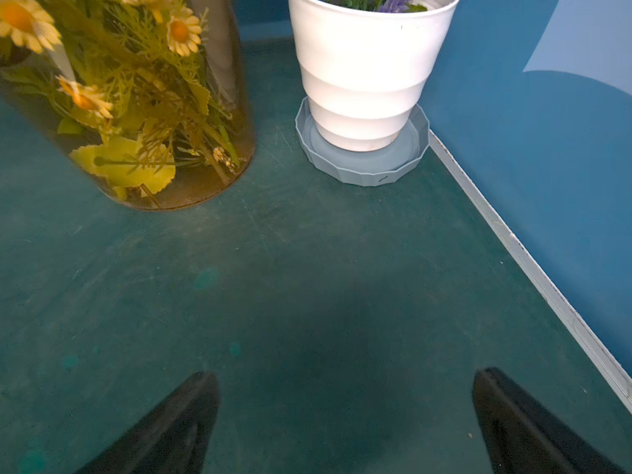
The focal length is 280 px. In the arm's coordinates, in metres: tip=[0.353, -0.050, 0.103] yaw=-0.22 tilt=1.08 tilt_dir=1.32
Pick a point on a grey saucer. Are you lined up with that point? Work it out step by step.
Grey saucer: pixel (366, 165)
Going straight down, the gripper lands at: (335, 423)
Gap right in the image ≈ 0.026 m
Gap up in the image ≈ 0.204 m
Image right, in the arm's axes = (cos(yaw), sin(yaw)) = (cos(-0.22), sin(-0.22)) = (0.976, -0.218)
Image up, in the arm's axes = (-sin(yaw), cos(yaw)) = (0.218, 0.976)
Move = gap right × image right + gap up × image up = 0.026 × (0.976, -0.218) + 0.204 × (0.218, 0.976) = (0.070, 0.193) m
Target = tip + move = (0.353, -0.050) + (0.070, 0.193) = (0.423, 0.143) m
Length of the move = √(0.070² + 0.193²) = 0.205 m
Lined up (within 0.02 m)? 0.205 ≥ 0.02, so no
